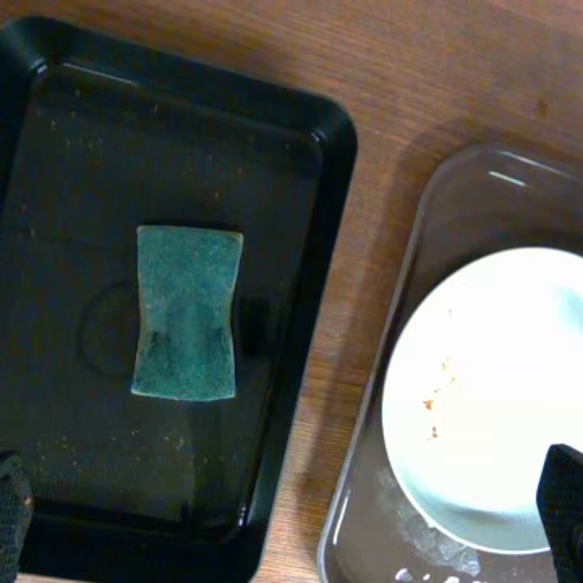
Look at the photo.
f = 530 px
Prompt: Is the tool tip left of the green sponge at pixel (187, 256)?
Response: No

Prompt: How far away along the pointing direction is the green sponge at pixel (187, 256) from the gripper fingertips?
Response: Approximately 0.19 m

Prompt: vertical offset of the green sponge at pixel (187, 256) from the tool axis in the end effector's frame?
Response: 0.03 m down

